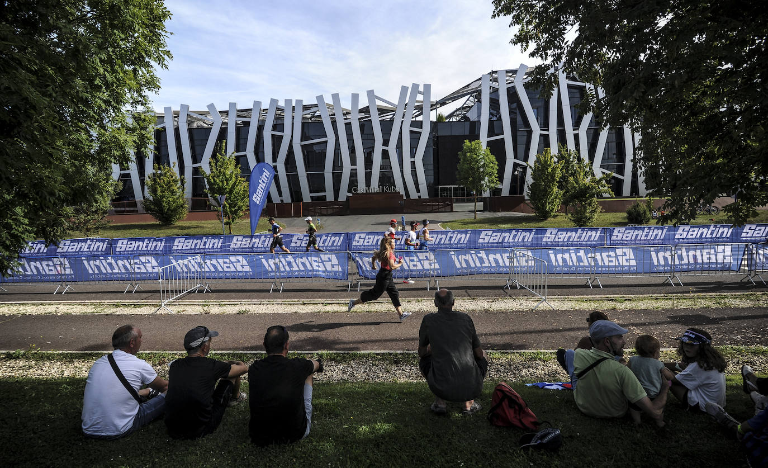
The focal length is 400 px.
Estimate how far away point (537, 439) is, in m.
3.414
